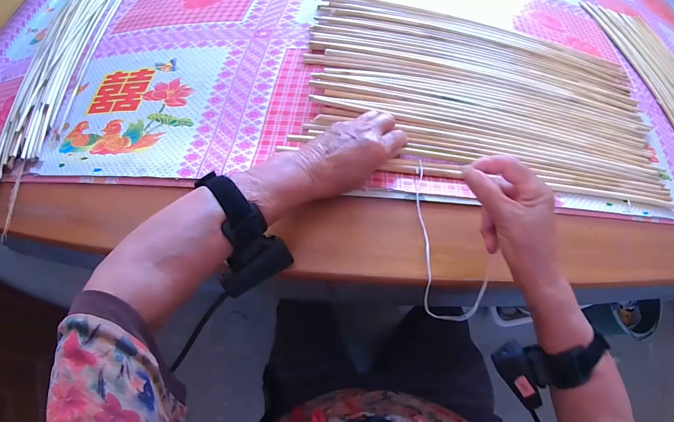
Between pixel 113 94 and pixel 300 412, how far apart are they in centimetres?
53.4

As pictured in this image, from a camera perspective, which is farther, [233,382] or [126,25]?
[233,382]

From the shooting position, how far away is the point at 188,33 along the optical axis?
1.679ft

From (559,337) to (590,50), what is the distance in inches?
25.43

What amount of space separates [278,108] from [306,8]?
23.4cm

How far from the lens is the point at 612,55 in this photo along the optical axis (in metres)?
0.558

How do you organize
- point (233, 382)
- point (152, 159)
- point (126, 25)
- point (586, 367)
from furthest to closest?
point (233, 382) → point (126, 25) → point (152, 159) → point (586, 367)

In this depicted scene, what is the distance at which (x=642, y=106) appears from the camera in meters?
0.490

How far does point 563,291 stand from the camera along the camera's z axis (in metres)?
0.245

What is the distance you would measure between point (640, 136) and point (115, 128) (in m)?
0.847

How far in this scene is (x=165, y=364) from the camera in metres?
0.239

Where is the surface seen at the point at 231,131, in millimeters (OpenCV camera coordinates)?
(-135, -98, 428)

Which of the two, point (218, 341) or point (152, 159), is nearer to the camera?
point (152, 159)

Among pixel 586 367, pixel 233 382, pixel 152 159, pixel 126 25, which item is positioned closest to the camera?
pixel 586 367

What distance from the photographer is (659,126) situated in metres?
0.480

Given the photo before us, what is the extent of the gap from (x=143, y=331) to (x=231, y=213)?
0.376 ft

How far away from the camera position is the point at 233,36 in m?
0.503

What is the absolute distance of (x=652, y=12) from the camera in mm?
801

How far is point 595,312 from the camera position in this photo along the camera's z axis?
894 millimetres

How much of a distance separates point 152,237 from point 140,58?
0.417m

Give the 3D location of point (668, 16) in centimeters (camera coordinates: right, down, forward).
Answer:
(131.8, -86.4, 82.6)

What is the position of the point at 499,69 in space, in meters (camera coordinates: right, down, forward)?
(0.240, -0.223, 0.478)
